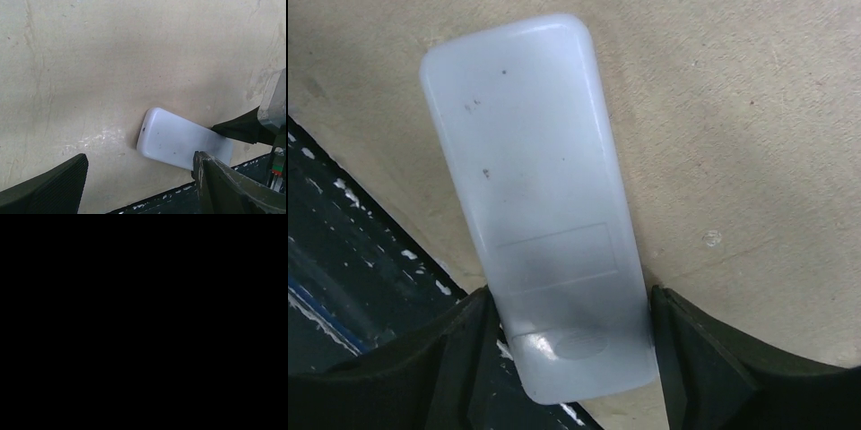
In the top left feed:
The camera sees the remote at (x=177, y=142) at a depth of 0.259 meters.
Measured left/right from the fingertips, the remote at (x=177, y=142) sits 0.032 meters to the right.
